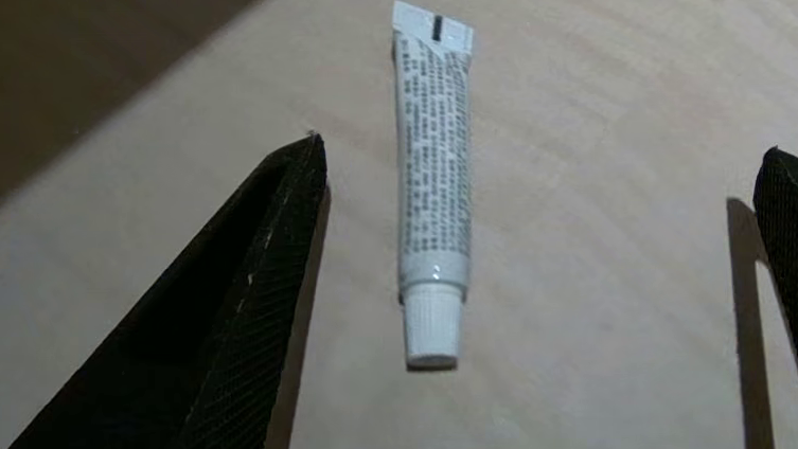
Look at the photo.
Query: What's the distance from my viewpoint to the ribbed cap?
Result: 11.6 centimetres
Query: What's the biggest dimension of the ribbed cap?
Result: 1.4 centimetres
